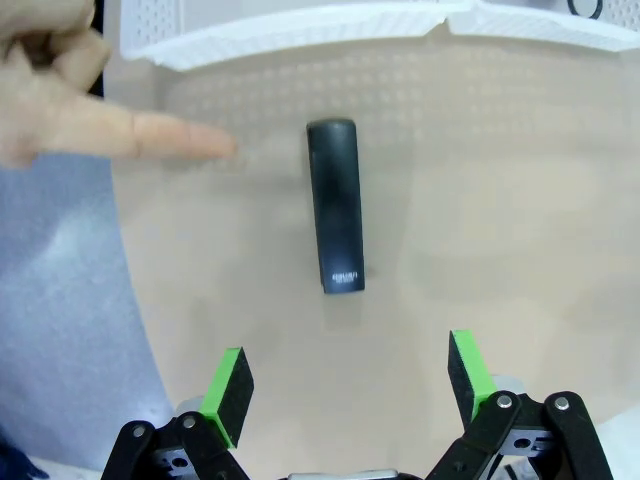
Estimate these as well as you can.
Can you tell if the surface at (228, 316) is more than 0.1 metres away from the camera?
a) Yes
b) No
a)
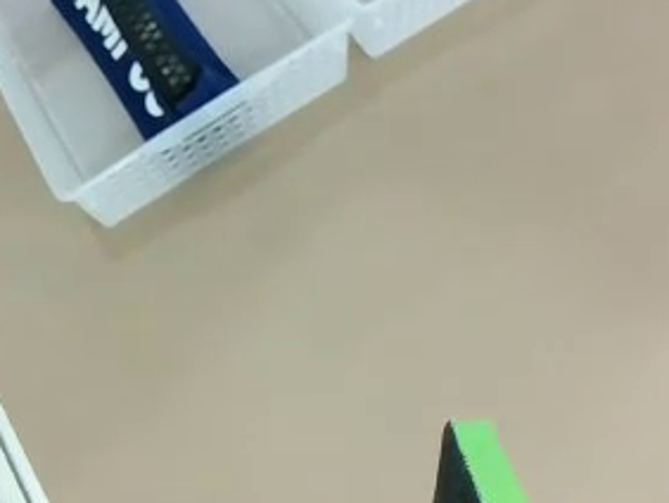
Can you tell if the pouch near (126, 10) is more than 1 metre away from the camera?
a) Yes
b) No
b)
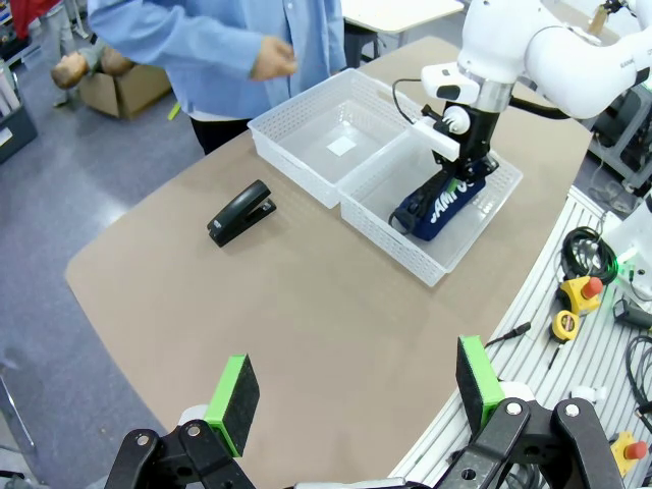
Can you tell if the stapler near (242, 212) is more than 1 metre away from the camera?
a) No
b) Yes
a)
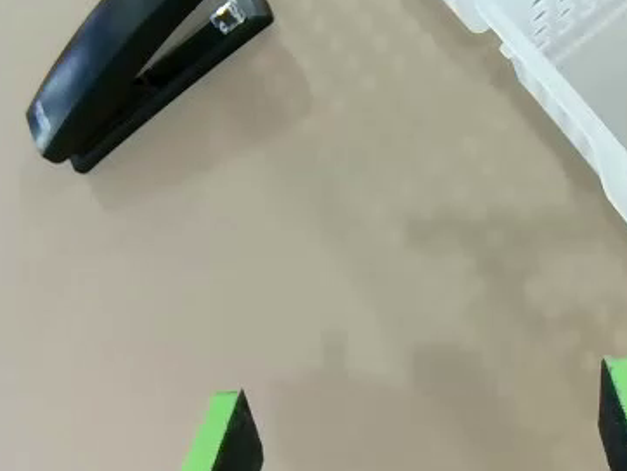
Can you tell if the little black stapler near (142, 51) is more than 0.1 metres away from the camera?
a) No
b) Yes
b)
